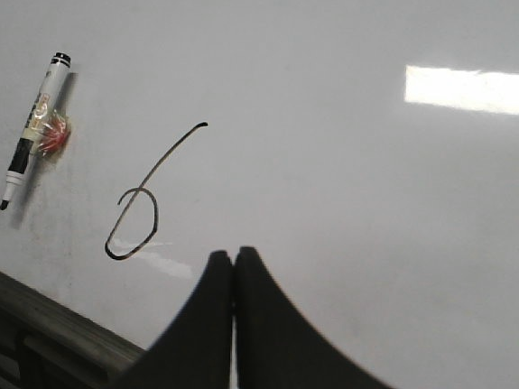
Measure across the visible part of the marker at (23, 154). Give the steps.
True size ≈ 14.4 cm
Edge pixels: (1, 210), (64, 53)
Size in pixels = √((64 − 1)² + (210 − 53)²) = 169 px
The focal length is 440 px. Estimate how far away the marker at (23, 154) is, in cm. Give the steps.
Depth = focal length × true size ÷ size in pixels = 440 × 14.4 ÷ 169 = 37.5 cm
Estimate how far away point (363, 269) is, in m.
0.25
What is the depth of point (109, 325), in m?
0.30
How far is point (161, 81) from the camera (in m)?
0.36
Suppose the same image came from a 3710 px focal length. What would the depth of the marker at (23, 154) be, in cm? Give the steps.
Depth = focal length × true size ÷ size in pixels = 3710 × 14.4 ÷ 169 = 316.1 cm
